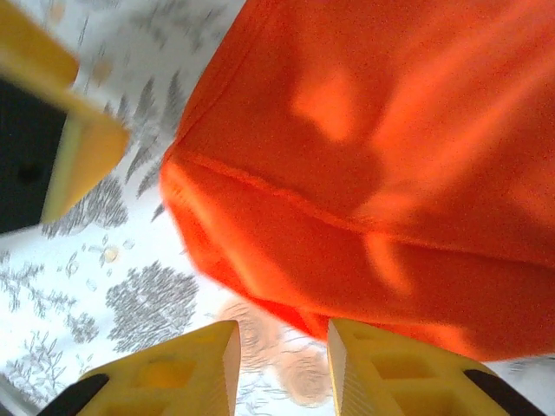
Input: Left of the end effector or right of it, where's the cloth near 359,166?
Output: It's right for the cloth near 359,166.
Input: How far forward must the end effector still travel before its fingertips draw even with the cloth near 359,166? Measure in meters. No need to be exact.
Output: 0.10 m ahead.
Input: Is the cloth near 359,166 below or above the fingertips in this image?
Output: In the image, the cloth near 359,166 is above the fingertips.
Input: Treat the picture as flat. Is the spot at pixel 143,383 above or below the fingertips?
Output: In the picture, the spot at pixel 143,383 is below the fingertips.
